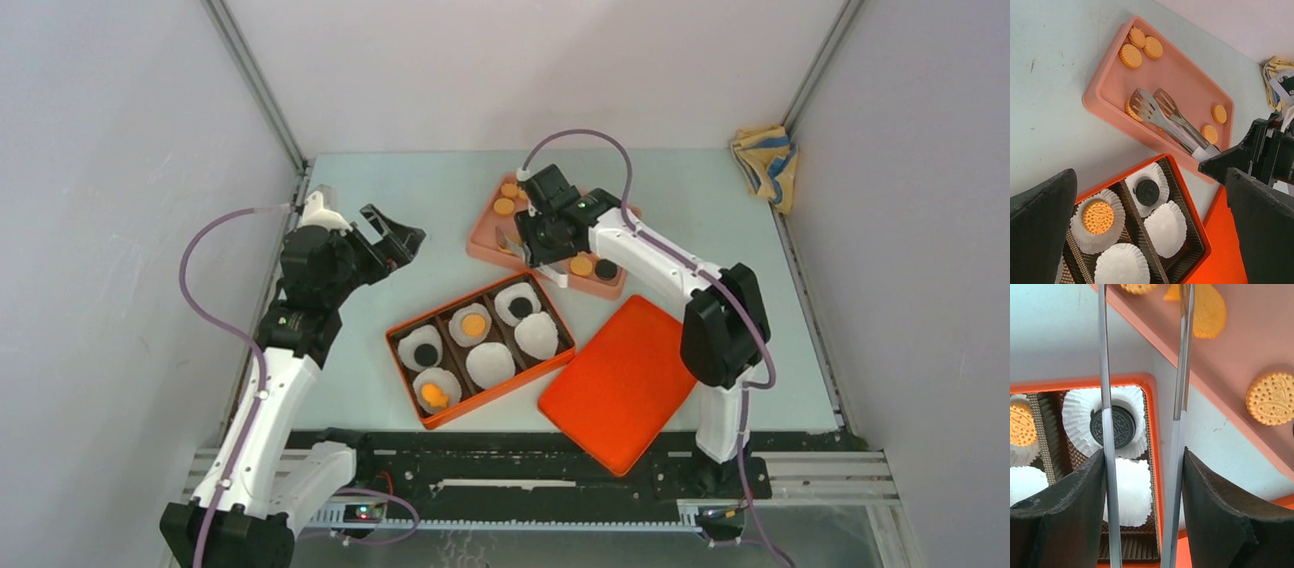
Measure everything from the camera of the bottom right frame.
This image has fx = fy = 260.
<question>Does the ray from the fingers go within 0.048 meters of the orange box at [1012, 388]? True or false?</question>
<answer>false</answer>
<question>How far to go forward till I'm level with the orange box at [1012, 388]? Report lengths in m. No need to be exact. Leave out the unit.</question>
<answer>0.08</answer>
